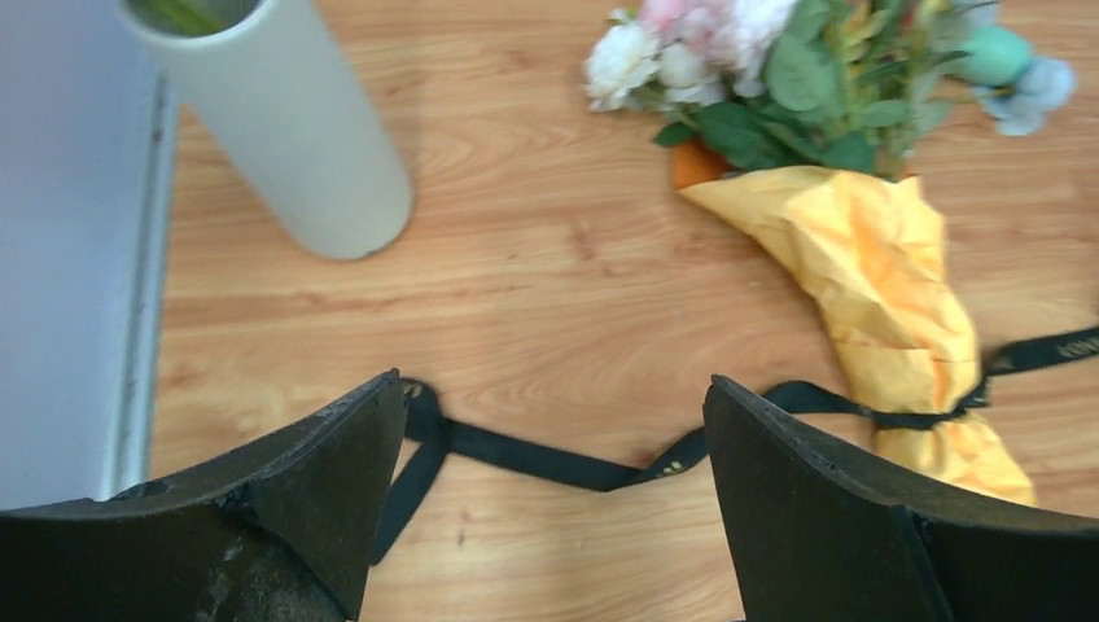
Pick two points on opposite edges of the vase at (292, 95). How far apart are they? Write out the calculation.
Real span ≈ 8.1 cm
Endpoints: (220, 146), (345, 60)
Span in the image = √((345 - 220)² + (146 - 60)²) = 152 px
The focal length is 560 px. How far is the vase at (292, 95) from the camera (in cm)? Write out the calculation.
Depth = focal length × real span / span in the image = 560 × 8.1 / 152 = 29.8 cm
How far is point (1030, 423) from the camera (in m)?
0.42
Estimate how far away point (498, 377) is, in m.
0.41
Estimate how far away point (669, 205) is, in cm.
45.7
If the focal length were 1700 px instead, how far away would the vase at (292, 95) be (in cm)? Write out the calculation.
Depth = focal length × real span / span in the image = 1700 × 8.1 / 152 = 90.6 cm
